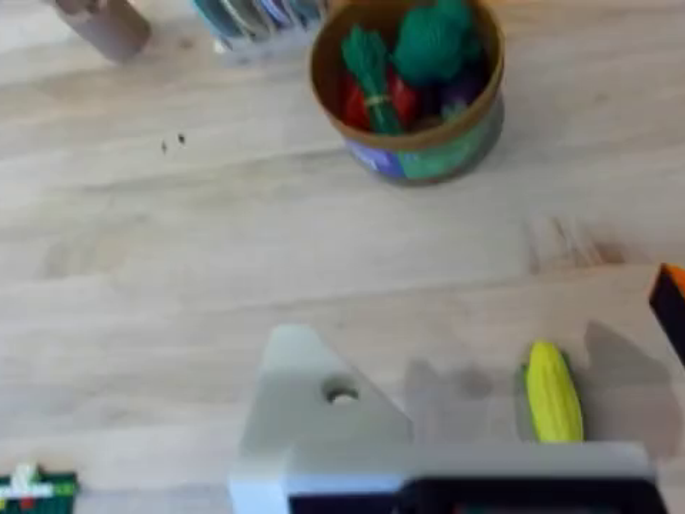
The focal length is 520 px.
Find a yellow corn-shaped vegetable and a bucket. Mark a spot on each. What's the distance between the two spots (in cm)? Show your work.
Yellow corn-shaped vegetable: pixel (554, 393), depth ≈ 34.9 cm
Bucket: pixel (413, 86), depth ≈ 39.8 cm
Difference across the image ≈ 24.2 cm
Depth difference = 39.8 − 34.9 = 4.9 cm
Straight-line distance = √(difference across the image² + depth difference²) = √(24.2² + 4.9²) = 24.7 cm
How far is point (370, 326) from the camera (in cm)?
41.3
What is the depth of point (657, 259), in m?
0.390
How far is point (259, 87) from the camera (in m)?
0.500
